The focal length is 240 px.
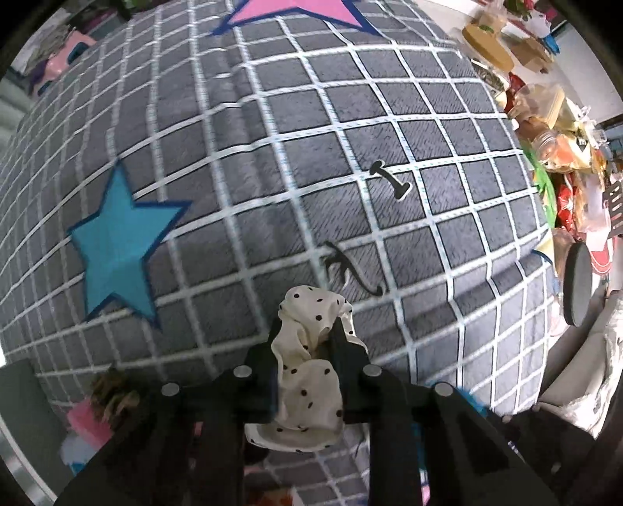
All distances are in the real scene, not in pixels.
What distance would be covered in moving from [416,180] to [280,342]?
13.0 centimetres

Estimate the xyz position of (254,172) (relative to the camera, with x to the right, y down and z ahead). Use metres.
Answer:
(-0.031, -0.056, 0.134)

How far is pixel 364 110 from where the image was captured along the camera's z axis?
0.14 metres

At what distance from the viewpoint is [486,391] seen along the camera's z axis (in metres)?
0.15

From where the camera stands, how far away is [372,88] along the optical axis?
0.14 m

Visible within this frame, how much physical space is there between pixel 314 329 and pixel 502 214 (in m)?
0.17

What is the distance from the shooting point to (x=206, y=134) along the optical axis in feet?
0.43

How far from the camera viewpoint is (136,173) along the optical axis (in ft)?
0.43

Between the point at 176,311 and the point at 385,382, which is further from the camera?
the point at 176,311

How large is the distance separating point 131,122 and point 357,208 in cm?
19.0

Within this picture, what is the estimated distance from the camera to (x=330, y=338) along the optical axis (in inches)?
3.94

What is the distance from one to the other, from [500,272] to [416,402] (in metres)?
0.15

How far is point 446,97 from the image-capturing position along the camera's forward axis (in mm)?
136

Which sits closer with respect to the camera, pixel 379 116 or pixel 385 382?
pixel 385 382

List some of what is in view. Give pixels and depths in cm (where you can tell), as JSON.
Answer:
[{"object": "black round lid", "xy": [578, 283]}, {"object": "grey checked cloth", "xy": [272, 155], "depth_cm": 13.4}]

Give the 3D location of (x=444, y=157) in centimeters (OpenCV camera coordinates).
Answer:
(10.0, -7.8, 13.8)

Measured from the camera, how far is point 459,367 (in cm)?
14.2
